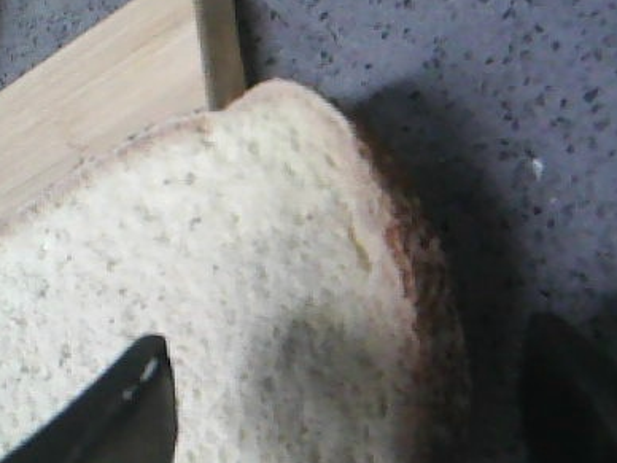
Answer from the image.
dist point <100, 234> to point <277, 166>? (in metres) Answer: 0.049 metres.
depth check: point <156, 53> beyond the bread at <183, 268>? (Y/N) Answer: Y.
Which is closest to the camera between point <331, 129> and point <100, 234>? Answer: Point <331, 129>.
What's the depth to point <279, 296>? (in metres) Answer: 0.142 metres.
From this vantage point, how far off is point <212, 312>? (in metres) Answer: 0.151 metres.
Say the depth of point <304, 277>. (in metres) Answer: 0.140 metres.
Less than 0.4 metres from the camera: is that where point <277, 166> is? (Y/N) Answer: Y.
Calculate the distance from point <279, 296> to the bread at <183, 268>. (in metres) Answer: 0.026 metres.
